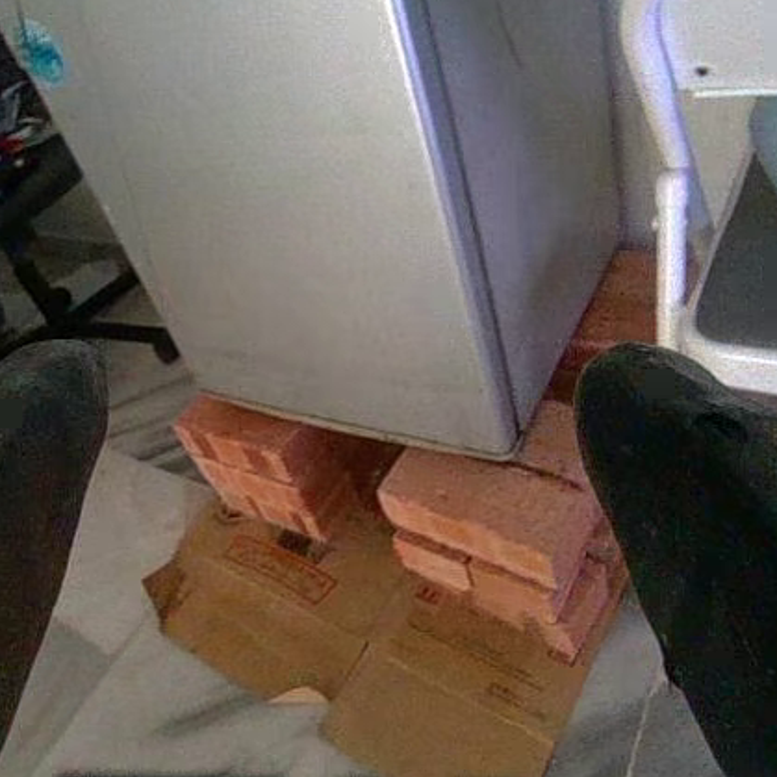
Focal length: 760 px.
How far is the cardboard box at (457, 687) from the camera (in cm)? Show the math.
True size ≈ 25.4 cm
Edge pixels: (350, 676), (575, 699)
Size in pixels = √((575 - 350)² + (699 - 676)²) = 226 px
Depth = focal length · true size / size in pixels = 760 · 25.4 / 226 = 85.4 cm
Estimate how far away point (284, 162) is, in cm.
66.9
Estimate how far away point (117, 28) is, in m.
0.670
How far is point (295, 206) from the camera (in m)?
0.701
